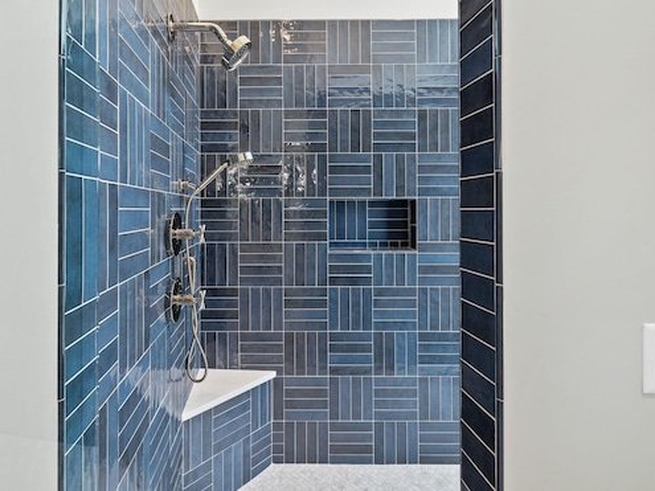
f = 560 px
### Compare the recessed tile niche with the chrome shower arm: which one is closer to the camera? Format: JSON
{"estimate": "chrome shower arm"}

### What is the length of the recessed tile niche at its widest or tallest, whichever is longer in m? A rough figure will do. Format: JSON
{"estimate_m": 0.5}

